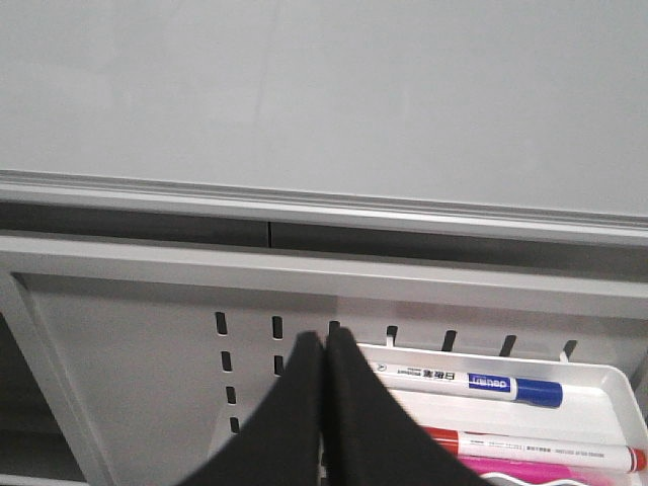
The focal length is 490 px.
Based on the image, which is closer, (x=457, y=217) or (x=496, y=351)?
(x=457, y=217)

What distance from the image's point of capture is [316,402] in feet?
0.27

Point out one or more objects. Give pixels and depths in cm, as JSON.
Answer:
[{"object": "white tray", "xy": [608, 390], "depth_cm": 34.0}]

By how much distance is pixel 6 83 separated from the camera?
0.861ft

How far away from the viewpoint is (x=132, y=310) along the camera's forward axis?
0.37 meters

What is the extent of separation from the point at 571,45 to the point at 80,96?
24.4 cm

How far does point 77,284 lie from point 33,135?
0.385 ft

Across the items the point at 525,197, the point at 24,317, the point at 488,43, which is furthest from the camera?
the point at 24,317

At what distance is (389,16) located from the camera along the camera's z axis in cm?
22.6

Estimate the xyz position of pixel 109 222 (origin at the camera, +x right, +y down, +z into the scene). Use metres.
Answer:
(-0.138, -0.007, 0.315)

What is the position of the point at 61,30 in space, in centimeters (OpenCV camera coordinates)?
(-13.0, -9.8, 24.3)

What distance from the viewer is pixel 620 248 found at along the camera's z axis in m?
0.30

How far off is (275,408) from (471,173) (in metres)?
0.22

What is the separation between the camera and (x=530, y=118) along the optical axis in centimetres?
25.0

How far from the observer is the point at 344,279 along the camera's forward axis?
1.050 feet

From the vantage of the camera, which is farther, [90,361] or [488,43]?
[90,361]

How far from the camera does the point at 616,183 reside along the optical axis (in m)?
0.27

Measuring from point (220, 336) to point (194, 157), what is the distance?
157 millimetres
